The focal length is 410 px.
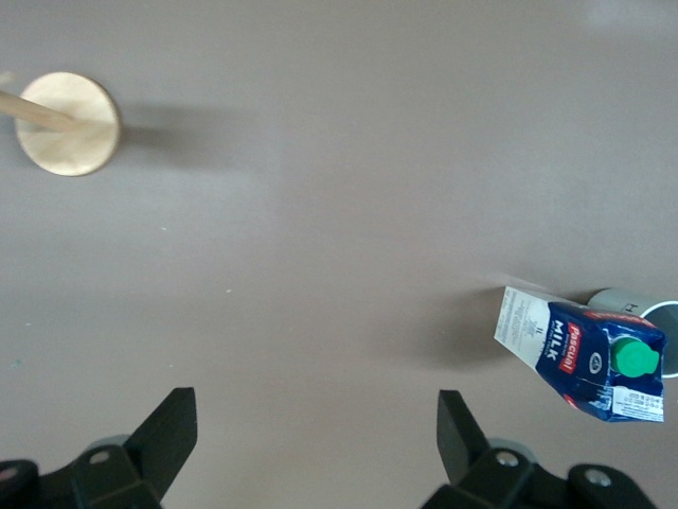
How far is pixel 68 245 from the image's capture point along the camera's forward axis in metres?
0.529

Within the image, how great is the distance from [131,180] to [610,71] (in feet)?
1.998

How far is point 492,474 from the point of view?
98mm

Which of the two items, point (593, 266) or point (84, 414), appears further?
point (84, 414)

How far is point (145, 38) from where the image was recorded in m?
0.502

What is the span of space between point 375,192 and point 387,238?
0.193 feet

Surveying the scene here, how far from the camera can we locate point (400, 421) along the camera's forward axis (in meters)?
0.542

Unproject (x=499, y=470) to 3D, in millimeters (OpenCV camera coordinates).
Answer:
(39, 52, 100)

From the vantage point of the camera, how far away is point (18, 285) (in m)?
0.536

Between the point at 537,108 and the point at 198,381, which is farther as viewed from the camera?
the point at 198,381

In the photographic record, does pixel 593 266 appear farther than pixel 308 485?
No

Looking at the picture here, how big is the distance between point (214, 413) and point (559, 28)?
65.3 cm

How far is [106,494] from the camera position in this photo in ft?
0.279

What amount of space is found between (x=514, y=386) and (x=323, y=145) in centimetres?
39.6

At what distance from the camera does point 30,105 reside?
438mm

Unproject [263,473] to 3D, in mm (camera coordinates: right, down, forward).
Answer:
(-107, 291, 553)

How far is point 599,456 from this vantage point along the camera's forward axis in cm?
54.2
